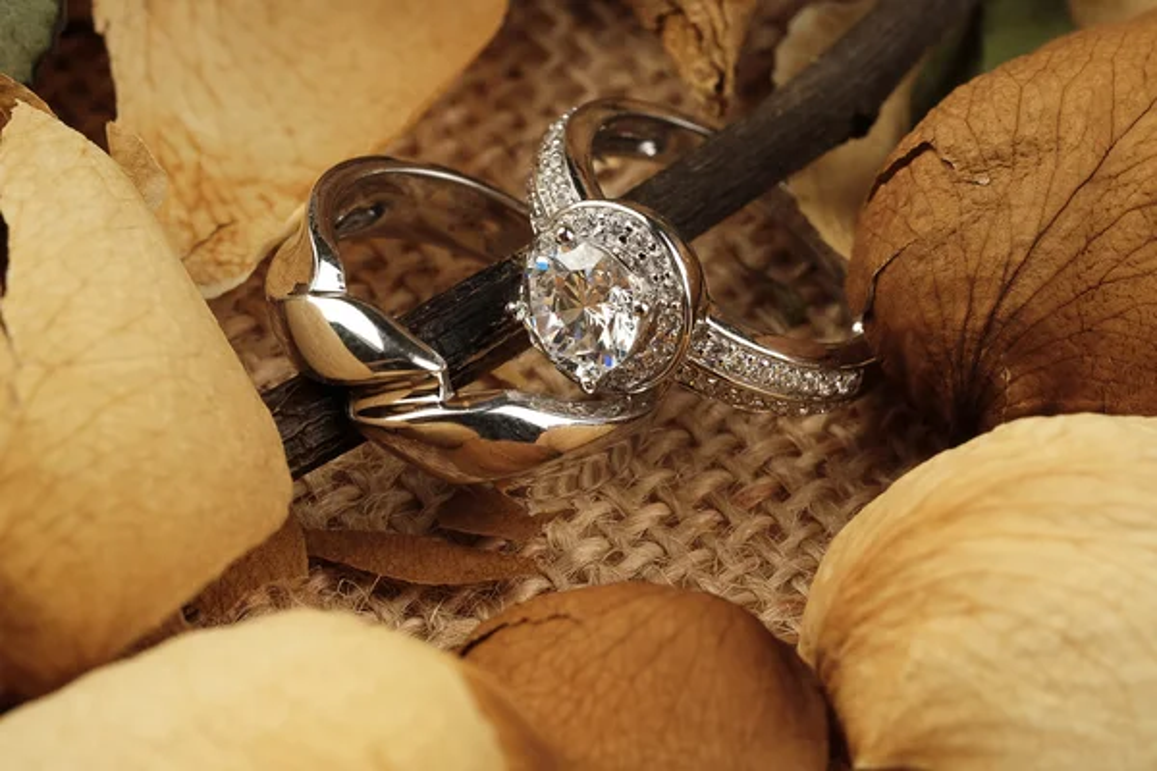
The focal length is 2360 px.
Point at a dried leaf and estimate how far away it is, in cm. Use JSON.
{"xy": [415, 558], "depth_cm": 11.7}
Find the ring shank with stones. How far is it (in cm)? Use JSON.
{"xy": [612, 282], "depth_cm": 12.2}
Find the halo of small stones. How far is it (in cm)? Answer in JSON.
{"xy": [643, 265], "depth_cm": 12.1}
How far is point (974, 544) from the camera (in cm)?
9.7
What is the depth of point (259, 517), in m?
0.10
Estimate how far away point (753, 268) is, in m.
0.14
